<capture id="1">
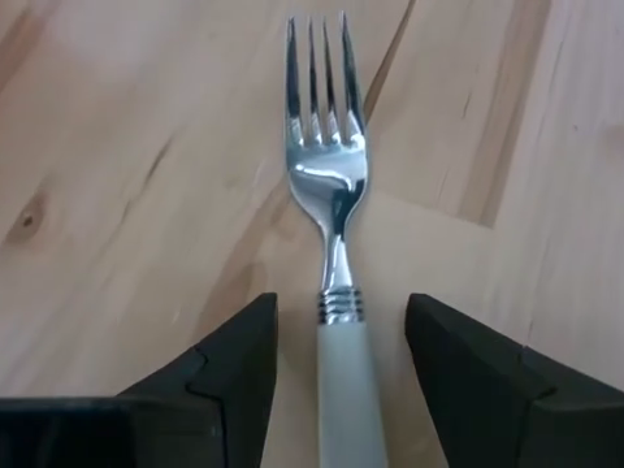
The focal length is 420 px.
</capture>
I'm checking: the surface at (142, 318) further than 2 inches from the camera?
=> yes
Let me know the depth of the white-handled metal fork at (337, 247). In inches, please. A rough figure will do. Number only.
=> 4
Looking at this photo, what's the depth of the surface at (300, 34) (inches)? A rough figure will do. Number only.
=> 5
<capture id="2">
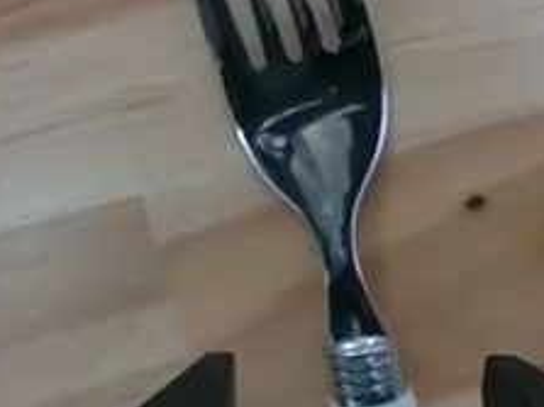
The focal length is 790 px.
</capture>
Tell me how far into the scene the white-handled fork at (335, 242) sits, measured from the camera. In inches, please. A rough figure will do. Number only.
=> 5
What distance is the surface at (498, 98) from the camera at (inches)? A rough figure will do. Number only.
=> 5
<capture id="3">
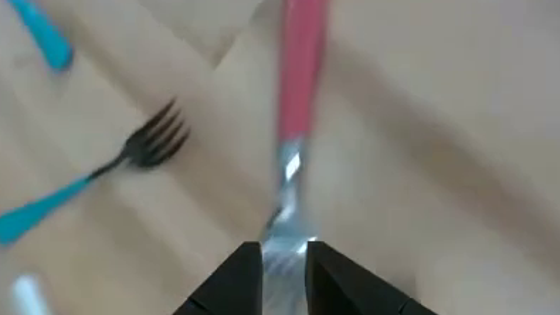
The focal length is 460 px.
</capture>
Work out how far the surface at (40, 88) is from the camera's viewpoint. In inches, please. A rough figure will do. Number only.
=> 10
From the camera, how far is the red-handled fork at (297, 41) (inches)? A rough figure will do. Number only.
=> 8
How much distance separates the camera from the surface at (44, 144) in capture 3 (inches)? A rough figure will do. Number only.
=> 10
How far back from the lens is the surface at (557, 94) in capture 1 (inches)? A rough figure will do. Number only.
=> 4
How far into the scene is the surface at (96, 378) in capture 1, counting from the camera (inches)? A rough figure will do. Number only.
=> 4
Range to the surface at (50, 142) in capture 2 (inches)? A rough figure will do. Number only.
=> 5
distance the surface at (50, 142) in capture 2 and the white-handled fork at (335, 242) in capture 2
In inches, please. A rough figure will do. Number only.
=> 2
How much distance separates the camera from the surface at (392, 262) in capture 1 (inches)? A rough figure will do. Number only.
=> 4
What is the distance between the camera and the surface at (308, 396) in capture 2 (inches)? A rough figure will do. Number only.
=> 5
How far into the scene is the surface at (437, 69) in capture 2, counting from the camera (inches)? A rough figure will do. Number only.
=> 5
